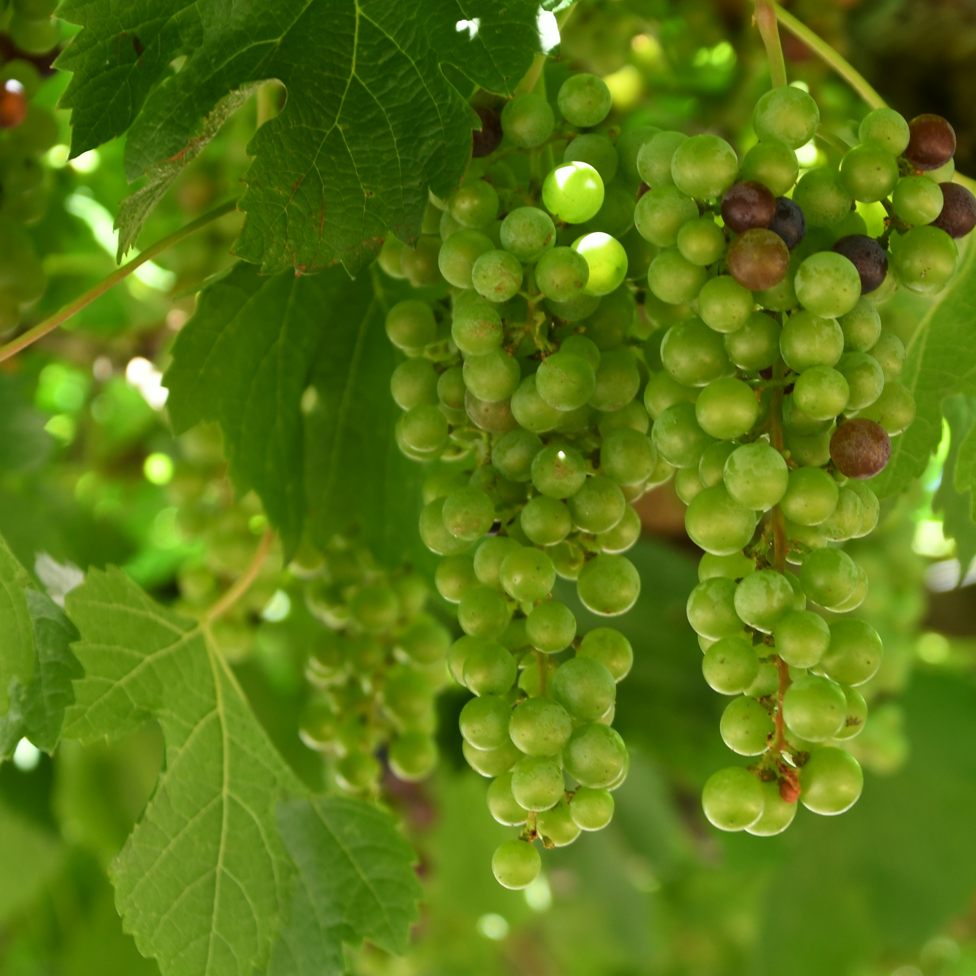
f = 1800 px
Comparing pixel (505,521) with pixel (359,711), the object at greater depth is pixel (359,711).
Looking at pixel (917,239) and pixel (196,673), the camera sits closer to pixel (917,239).
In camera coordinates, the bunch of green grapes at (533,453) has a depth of 392 millimetres.
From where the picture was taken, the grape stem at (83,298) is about 425 millimetres away.
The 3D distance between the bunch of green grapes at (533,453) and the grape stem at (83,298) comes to 118 millimetres.
